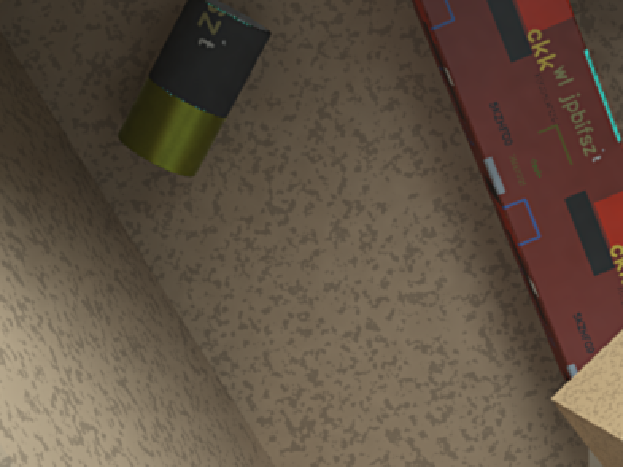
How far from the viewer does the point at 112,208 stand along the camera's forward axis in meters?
0.488

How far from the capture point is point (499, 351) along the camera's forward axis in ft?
1.672

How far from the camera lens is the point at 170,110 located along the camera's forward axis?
447mm

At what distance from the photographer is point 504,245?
49.8 cm

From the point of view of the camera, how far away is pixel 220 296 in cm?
49.9

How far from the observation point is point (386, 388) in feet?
1.679

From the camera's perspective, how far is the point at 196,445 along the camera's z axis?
0.426 m

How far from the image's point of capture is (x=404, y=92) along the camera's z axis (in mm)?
481

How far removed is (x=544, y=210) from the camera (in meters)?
0.457
